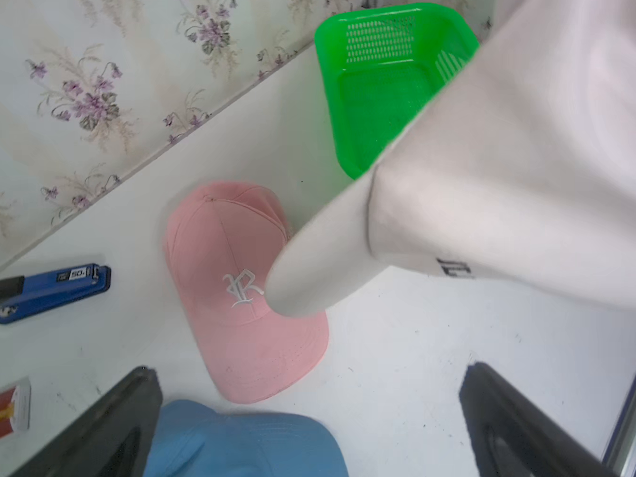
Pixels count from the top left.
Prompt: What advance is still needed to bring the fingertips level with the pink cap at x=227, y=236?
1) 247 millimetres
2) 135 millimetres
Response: 1

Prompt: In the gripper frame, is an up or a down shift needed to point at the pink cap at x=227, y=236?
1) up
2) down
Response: 2

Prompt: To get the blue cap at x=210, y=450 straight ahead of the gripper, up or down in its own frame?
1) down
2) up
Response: 1

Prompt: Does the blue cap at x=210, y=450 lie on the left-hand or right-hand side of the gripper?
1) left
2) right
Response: 1

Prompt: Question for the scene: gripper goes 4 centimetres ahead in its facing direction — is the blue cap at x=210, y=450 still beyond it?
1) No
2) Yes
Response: 2

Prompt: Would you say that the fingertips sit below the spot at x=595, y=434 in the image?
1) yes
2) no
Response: 2

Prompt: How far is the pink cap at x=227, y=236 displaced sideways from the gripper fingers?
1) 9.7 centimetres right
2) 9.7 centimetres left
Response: 2

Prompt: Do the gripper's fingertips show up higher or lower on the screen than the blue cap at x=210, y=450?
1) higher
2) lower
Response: 1

